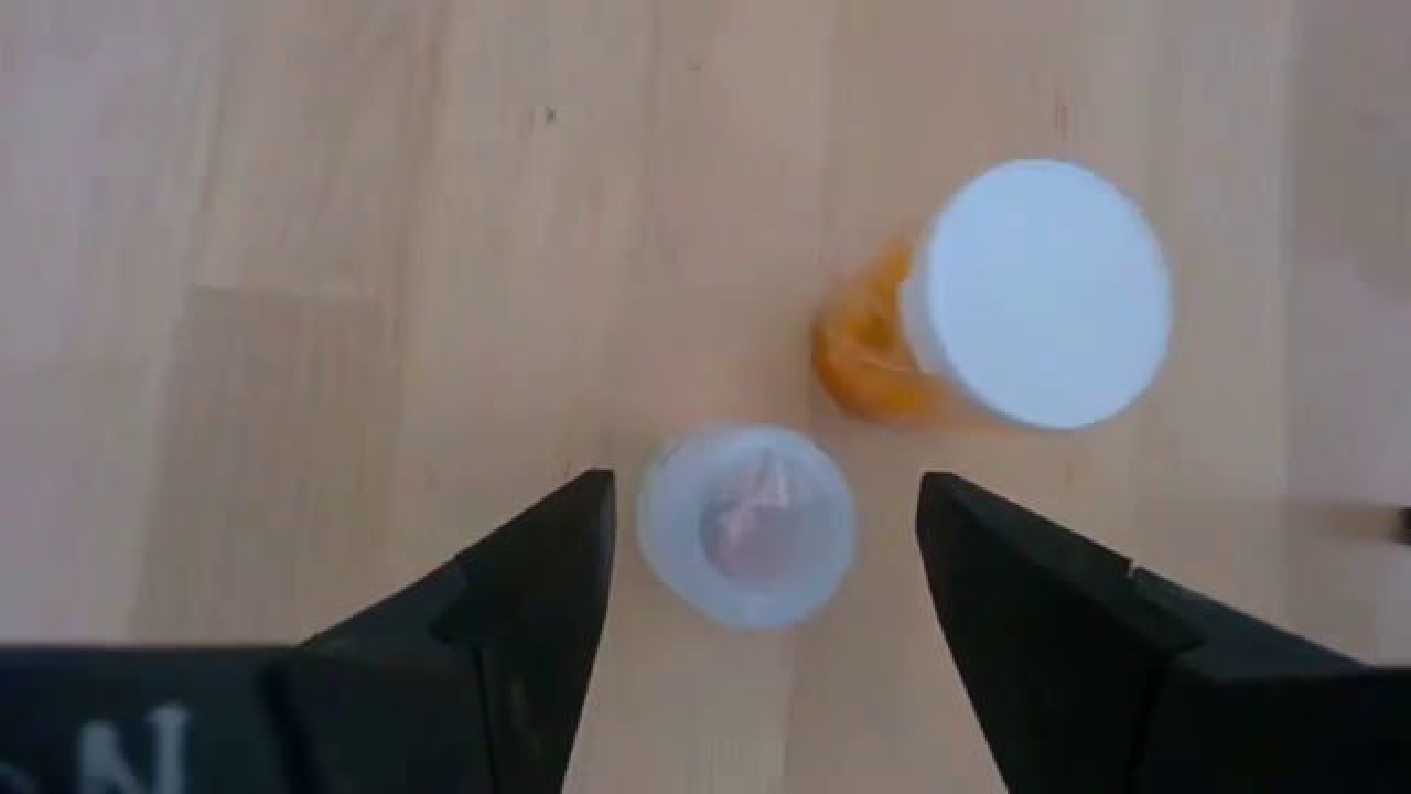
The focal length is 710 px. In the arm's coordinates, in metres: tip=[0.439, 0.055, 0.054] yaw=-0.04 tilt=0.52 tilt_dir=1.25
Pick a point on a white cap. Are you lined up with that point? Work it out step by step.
White cap: at (1017, 309)
Spot straight below the gripper: (771, 512)
Offset right in the picture ≈ 0.041 m
Offset up in the picture ≈ 0.033 m
Picture right, in the arm's axes = (cos(yaw), sin(yaw)) = (cos(-0.04), sin(-0.04)) = (0.999, -0.040)
Picture up, in the arm's axes = (-sin(yaw), cos(yaw)) = (0.040, 0.999)
Move = offset right × picture right + offset up × picture up = 0.041 × (0.999, -0.040) + 0.033 × (0.040, 0.999) = (0.042, 0.031) m
New position = tip + move = (0.439, 0.055) + (0.042, 0.031) = (0.481, 0.086) m
Distance to move = √(0.042² + 0.031²) = 0.052 m
Lined up (within 0.02 m)? 0.052 ≥ 0.02, so no
